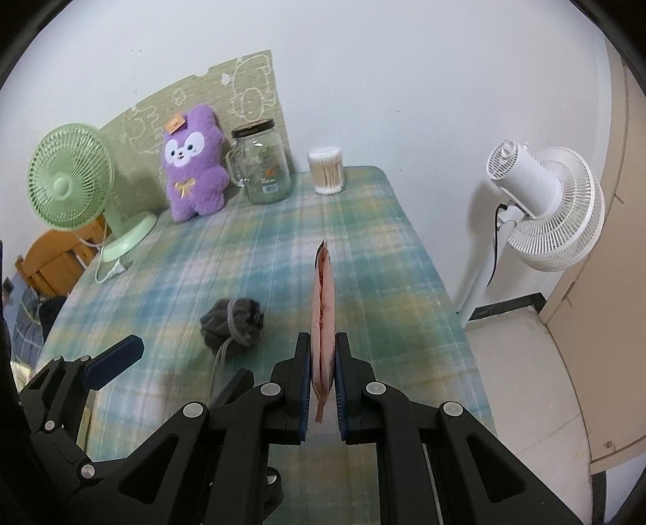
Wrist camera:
[request] Along the optical axis, what's the offset from the surface at column 265, row 269 to the surface at column 363, row 218? I need it in metres. Reply in plain English.
[reply] Along the viewing axis, the surface at column 363, row 218 lies beyond the surface at column 265, row 269 by 0.043 metres.
[request] What's the range from the camera to the surface at column 359, row 460? I need it in metres. Reply in plain English.
[reply] By my estimate, the surface at column 359, row 460 is 0.134 metres from the camera.
[request] Seen from the camera, which is farther off, the surface at column 415, row 400 or the surface at column 446, row 237? Reply in plain English.
[reply] Between the surface at column 446, row 237 and the surface at column 415, row 400, the one that lies farther from the camera is the surface at column 446, row 237.
[request] How far back from the lens is the surface at column 149, row 259? I need it in metres. Reply in plain English.
[reply] The surface at column 149, row 259 lies at roughly 0.359 metres from the camera.
[request] For the log: distance between the surface at column 359, row 460 and the surface at column 435, row 226? I need it in metres. Reply in plain English.
[reply] Measured point to point, the surface at column 359, row 460 and the surface at column 435, row 226 are 0.592 metres apart.
[request] What's the as-the-crow-flies distance from the surface at column 265, row 269 to the surface at column 149, row 259? I need it in metres. Reply in plain English.
[reply] distance from the surface at column 265, row 269 to the surface at column 149, row 259 is roughly 0.244 metres
[request] Camera-to-surface at column 435, row 226 range? I need it in metres. Reply in plain English.
[reply] In camera coordinates, the surface at column 435, row 226 has a depth of 0.593 metres.
